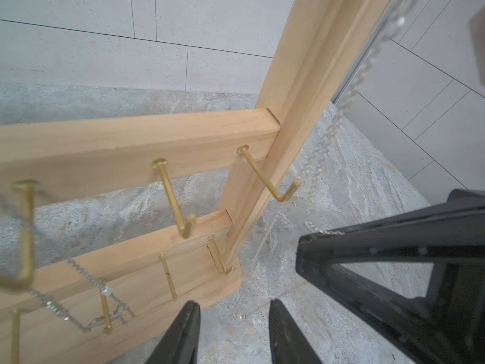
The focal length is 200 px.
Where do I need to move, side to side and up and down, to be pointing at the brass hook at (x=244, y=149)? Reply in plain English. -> 4 millimetres to the right and 60 millimetres up should do it.
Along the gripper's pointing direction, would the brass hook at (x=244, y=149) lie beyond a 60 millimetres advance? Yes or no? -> No
